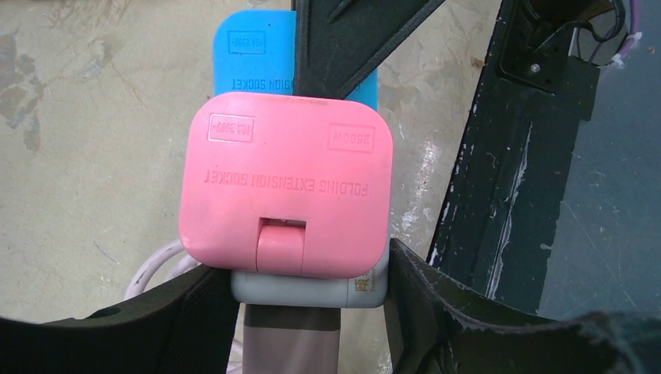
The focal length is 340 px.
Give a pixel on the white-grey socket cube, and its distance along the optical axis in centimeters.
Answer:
[312, 287], 11.8 centimeters

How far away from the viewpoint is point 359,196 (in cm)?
10.4

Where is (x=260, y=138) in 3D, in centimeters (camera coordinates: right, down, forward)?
(-2.4, -1.6, 10.6)

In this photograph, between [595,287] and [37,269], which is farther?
[595,287]

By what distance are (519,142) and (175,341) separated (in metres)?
0.35

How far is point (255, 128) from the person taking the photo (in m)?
0.11

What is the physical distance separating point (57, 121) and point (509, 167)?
42.7cm

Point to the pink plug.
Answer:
(284,183)

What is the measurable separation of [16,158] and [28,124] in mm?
32

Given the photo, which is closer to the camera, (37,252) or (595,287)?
(37,252)

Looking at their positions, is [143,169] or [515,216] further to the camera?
[515,216]

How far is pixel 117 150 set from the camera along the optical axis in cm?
29.8

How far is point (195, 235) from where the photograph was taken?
102 millimetres

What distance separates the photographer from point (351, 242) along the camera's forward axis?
0.334 feet

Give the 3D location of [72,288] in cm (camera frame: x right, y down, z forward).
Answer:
(-21.8, 8.2, 27.5)

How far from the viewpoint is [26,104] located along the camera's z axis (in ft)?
0.97

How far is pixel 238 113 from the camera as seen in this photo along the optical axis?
10.7 cm

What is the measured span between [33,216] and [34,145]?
0.06 metres

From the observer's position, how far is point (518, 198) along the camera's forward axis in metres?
0.33
